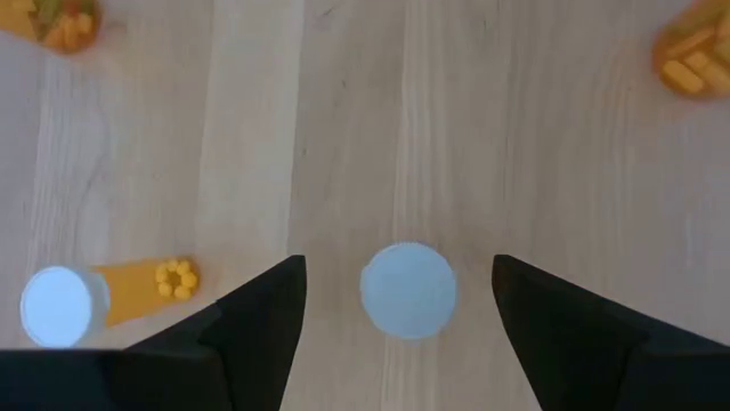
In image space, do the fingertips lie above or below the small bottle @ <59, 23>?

Below

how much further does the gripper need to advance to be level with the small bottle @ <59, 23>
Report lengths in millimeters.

Around 96 millimeters

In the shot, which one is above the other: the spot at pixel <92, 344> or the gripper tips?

The gripper tips

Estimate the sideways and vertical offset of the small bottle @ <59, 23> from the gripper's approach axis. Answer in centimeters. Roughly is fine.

16 centimeters to the left, 8 centimeters up

